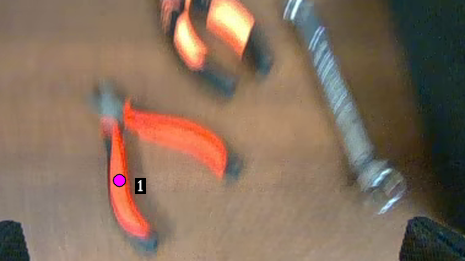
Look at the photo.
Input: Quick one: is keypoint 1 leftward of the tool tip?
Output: Yes
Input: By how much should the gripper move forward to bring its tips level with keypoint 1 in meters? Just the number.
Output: 0.114
